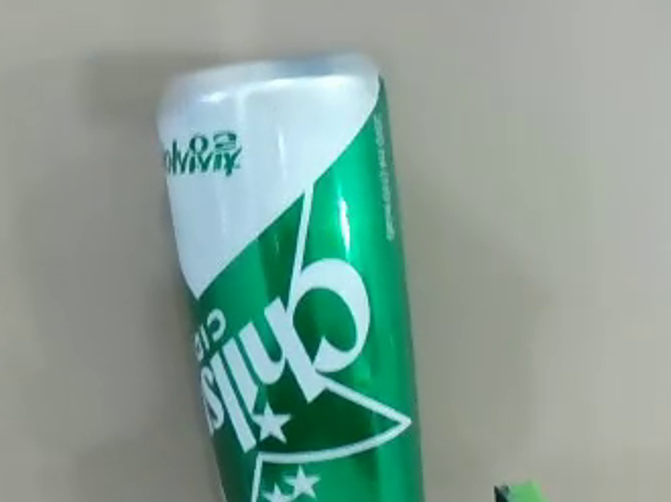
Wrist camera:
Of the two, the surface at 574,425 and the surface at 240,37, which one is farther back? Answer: surface at 574,425
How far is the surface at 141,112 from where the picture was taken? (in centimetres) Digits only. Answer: 19.6
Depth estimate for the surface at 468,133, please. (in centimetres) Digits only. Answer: 21.6
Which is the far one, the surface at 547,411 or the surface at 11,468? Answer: surface at 547,411
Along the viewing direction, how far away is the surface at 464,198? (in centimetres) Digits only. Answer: 22.0
